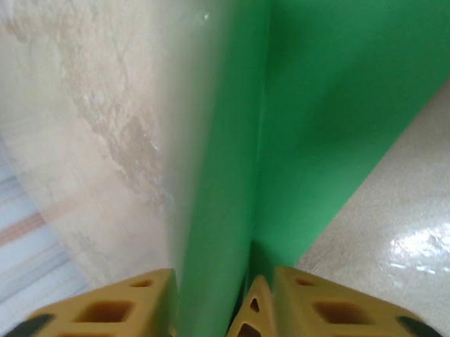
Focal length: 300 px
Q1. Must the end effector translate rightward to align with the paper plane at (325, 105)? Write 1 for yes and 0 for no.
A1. 1

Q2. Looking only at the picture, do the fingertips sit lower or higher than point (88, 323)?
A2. higher

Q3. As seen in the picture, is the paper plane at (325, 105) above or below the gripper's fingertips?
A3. above

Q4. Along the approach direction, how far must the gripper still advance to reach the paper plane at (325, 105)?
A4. about 4.7 cm

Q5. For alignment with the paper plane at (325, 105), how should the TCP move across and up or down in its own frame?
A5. right 3.8 cm, then up 4.3 cm

